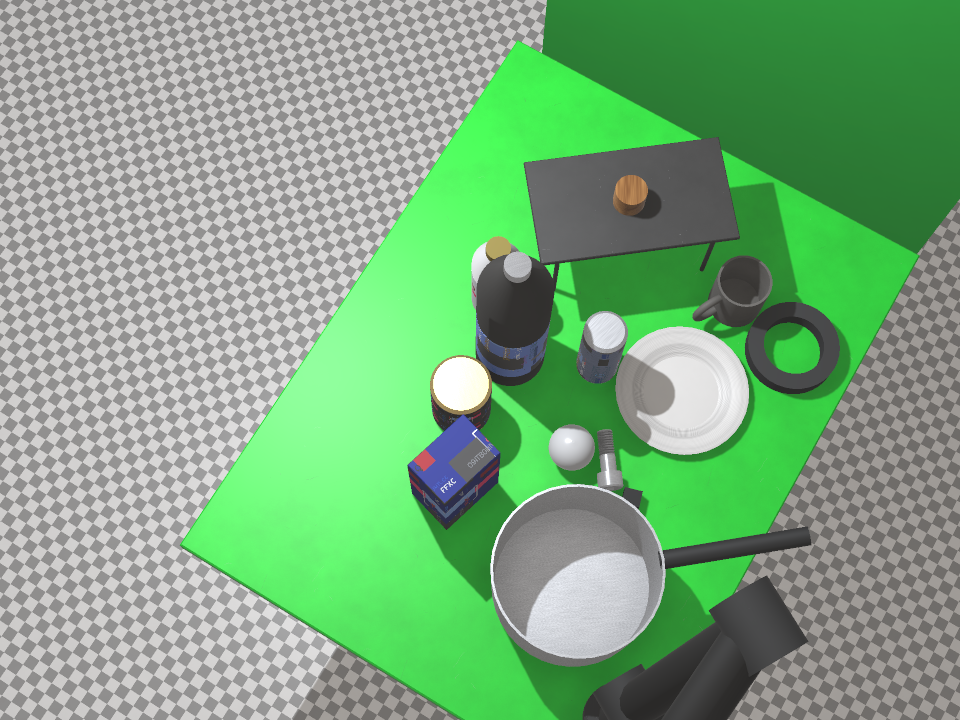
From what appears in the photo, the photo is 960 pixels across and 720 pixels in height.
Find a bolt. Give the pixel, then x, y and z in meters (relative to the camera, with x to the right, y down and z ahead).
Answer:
(608, 463), at (0.158, 0.127, 1.830)

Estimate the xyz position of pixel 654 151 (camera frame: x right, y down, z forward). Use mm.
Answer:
(215, -257, 1838)

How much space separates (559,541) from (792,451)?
0.315m

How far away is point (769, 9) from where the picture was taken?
1837mm

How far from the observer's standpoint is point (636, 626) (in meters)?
1.791

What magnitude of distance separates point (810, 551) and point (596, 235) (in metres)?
0.981

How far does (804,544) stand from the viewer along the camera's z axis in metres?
1.687

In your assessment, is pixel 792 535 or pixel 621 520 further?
pixel 621 520

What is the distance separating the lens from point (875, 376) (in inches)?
104.05

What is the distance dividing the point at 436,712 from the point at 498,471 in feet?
2.678

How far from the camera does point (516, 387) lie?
74.20 inches

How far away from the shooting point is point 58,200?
2.734 meters

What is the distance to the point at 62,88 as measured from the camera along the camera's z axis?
2.802 m

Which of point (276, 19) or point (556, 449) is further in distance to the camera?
point (276, 19)

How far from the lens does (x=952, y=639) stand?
8.217 ft

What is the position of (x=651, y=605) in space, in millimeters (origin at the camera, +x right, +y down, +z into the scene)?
(201, 288, 1746)

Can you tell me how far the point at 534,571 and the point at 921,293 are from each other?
120.5 centimetres

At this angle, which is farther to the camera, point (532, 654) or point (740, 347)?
point (740, 347)
